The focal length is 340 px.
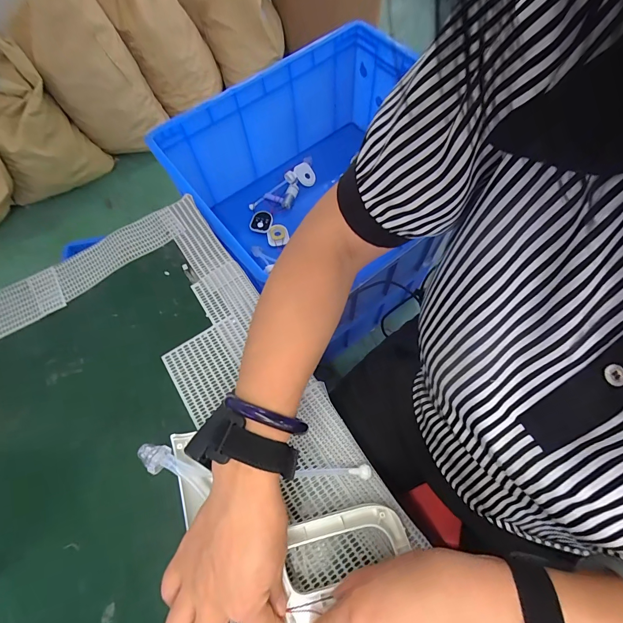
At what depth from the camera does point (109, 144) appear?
148.7 cm

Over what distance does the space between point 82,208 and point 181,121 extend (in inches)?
43.10

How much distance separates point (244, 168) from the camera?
0.81 m

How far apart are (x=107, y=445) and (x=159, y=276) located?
205 mm

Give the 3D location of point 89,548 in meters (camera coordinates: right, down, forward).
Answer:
(-0.212, 0.227, 0.326)

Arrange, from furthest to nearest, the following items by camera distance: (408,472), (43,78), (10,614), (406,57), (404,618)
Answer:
(43,78) → (406,57) → (408,472) → (10,614) → (404,618)

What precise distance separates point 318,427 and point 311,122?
0.75m

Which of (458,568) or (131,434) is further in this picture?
(131,434)

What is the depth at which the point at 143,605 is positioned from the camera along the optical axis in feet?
1.00

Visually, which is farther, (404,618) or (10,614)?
(10,614)

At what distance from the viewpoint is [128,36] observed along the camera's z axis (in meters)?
1.32

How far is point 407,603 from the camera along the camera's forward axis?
0.21 m

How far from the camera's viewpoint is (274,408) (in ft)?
0.83

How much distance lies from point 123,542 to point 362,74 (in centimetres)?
93.2

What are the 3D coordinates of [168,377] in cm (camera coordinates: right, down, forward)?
(-16.3, 7.5, 39.0)

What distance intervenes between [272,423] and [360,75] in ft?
2.74

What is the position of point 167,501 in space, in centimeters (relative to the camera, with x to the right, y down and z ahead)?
(-14.3, 18.9, 33.9)

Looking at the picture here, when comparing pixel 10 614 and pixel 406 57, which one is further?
pixel 406 57

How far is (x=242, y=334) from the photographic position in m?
0.41

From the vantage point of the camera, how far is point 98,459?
35.5cm

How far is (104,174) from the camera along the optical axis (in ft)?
4.97

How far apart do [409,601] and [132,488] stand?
0.28m

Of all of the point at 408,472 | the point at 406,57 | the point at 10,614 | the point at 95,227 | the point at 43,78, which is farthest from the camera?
the point at 95,227
